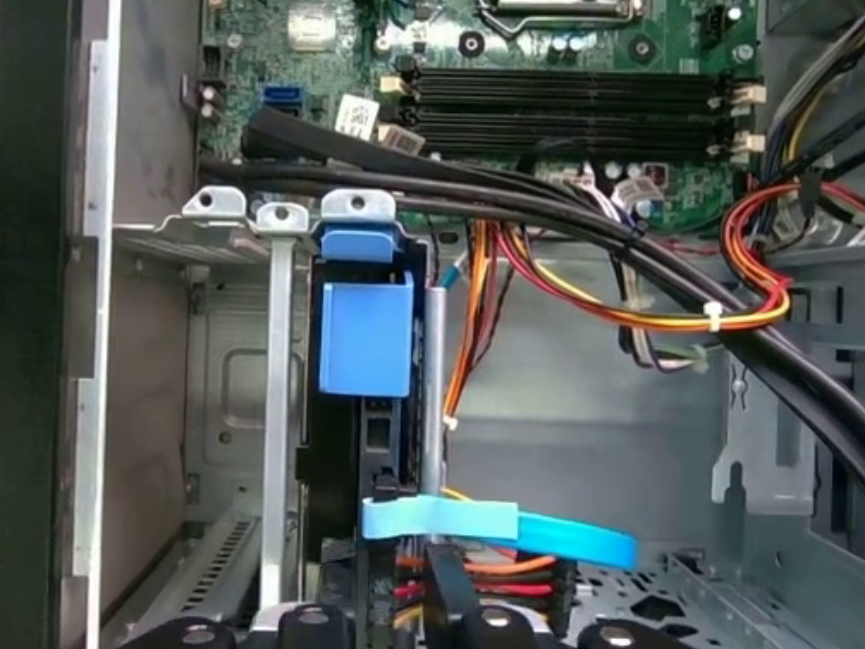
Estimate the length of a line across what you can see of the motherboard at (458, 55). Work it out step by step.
Real size ≈ 24.1 cm
Opposite edges: (203, 55), (755, 55)
Apparent size = 755 − 203 = 552 px
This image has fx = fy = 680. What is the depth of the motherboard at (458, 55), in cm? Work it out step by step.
Distance from the camera = focal length × real size ÷ apparent size = 680 × 24.1 ÷ 552 = 29.7 cm
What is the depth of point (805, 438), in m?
0.247
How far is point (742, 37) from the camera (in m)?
0.295
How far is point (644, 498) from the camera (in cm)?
31.0
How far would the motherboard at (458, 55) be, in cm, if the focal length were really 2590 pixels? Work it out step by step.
Distance from the camera = focal length × real size ÷ apparent size = 2590 × 24.1 ÷ 552 = 113.1 cm
